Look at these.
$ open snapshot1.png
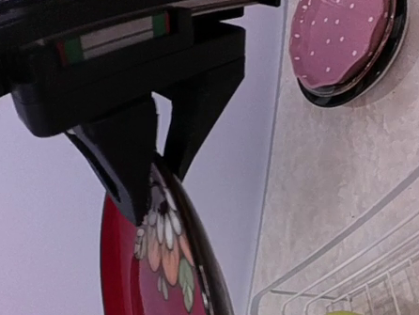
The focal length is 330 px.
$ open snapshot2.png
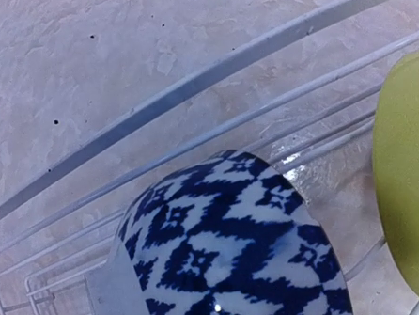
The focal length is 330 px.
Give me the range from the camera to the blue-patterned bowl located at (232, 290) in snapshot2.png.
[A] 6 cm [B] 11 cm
A
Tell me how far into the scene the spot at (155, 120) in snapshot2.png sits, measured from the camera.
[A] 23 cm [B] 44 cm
A
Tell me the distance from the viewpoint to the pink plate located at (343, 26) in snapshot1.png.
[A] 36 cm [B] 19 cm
A
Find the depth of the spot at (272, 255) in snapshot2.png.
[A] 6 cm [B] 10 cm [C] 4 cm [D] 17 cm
A
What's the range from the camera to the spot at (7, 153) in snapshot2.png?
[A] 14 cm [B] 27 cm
B
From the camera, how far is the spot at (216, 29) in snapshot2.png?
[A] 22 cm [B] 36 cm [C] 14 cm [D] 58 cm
A
